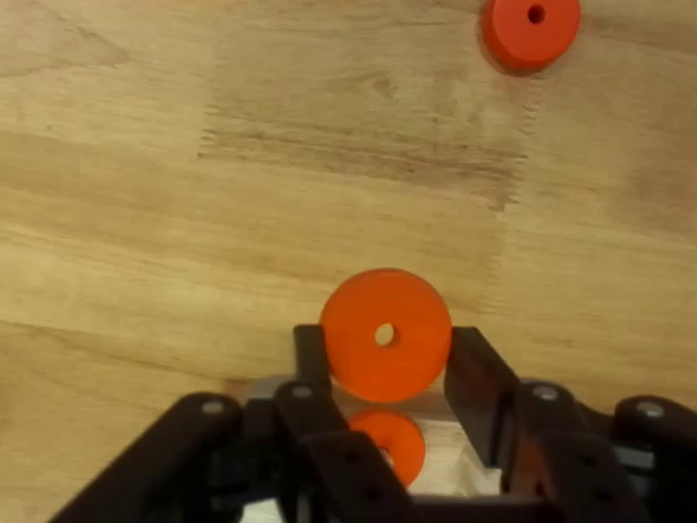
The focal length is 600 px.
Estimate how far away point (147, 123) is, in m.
0.240
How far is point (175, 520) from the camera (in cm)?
9.7
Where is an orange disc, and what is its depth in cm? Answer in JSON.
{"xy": [385, 370], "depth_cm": 16.2}
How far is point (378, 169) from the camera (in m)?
0.248
